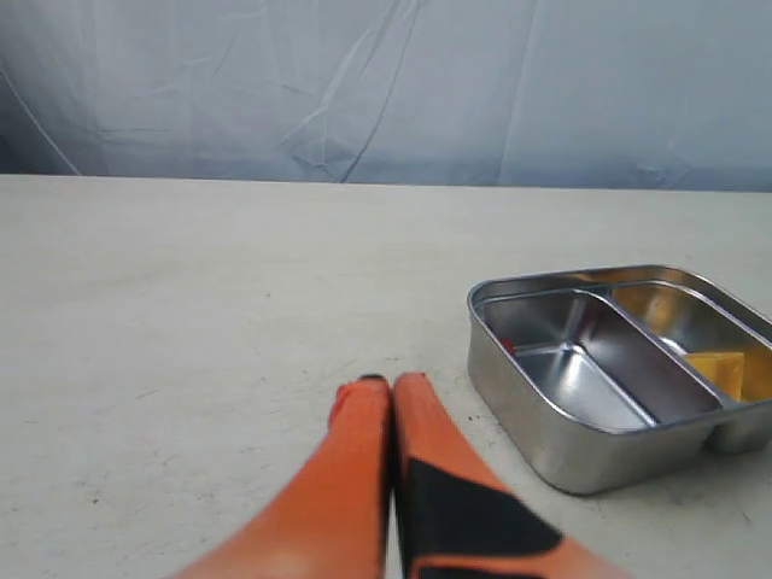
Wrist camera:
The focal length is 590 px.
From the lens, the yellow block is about 41 cm away.
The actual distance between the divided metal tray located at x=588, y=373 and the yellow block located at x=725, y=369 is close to 9 cm.
